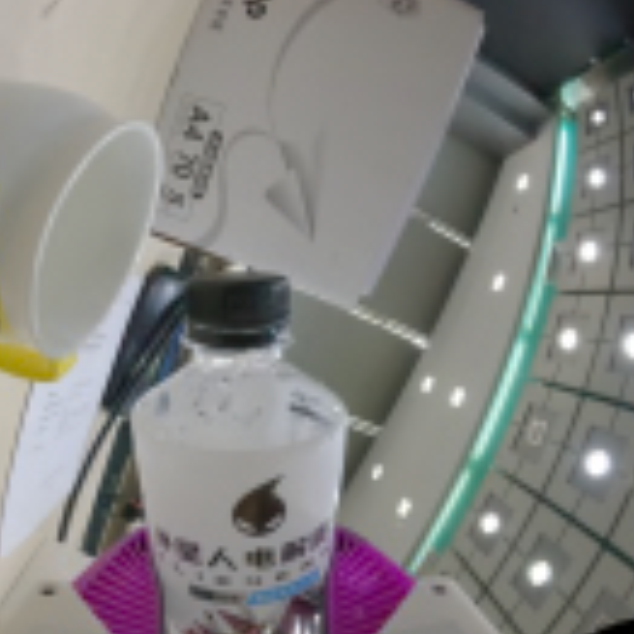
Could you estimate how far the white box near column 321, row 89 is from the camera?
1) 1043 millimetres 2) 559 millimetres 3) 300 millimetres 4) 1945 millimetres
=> 3
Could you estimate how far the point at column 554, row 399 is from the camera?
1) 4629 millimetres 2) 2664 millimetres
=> 2
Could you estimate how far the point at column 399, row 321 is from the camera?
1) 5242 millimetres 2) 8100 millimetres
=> 1
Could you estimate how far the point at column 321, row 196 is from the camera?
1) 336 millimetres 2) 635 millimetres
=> 1
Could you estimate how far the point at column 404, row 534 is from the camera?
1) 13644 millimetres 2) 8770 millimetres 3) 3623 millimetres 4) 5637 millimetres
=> 3
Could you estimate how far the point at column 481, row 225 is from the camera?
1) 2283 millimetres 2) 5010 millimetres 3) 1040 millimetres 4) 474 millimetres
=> 2
